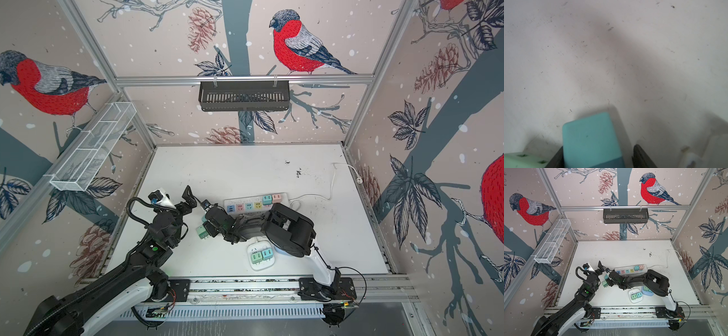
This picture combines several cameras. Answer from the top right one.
From the current fingertip position, the teal cube plug at pixel x=590, y=135 is reached by moving 7 mm left, 21 mm up and 4 mm back.
In the left-right direction, the pale green cube plug at pixel x=512, y=167 is displaced from the claw by 60 mm left.
